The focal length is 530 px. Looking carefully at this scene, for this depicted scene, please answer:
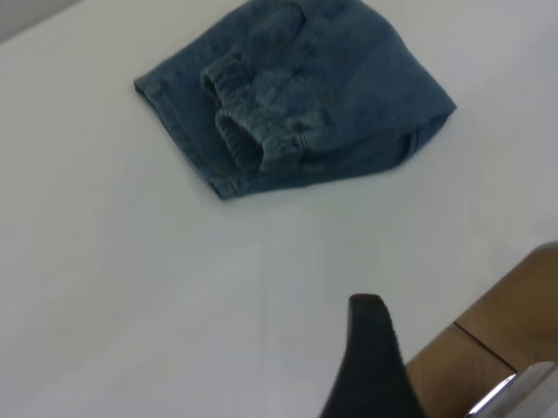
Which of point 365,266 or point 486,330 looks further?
point 486,330

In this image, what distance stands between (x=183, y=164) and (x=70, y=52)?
0.20m

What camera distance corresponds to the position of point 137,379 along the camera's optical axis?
1.596 feet

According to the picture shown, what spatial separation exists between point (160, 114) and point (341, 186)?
21.4 centimetres

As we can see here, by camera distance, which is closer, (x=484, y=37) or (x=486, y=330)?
(x=484, y=37)

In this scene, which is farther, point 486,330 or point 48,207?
point 486,330

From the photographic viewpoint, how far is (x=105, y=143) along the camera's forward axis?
58.6 cm

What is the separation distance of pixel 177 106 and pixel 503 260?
38.5 centimetres

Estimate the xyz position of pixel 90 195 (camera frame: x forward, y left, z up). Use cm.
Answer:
(56.0, 20.3, 2.1)

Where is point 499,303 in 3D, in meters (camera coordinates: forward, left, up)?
(1.431, -0.569, -0.235)

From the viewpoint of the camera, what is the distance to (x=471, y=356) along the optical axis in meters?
1.37

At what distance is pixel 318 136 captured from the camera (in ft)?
1.68

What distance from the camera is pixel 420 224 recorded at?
0.56 meters

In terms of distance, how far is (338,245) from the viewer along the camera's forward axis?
54.9cm

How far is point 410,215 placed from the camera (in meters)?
0.57

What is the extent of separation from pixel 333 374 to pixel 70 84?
43.2cm

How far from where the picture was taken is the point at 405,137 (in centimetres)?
57.5

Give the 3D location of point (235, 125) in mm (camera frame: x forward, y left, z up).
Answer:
(526, 48, 88)

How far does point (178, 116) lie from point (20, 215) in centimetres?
19.2

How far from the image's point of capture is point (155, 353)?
496 mm

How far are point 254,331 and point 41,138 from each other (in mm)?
316
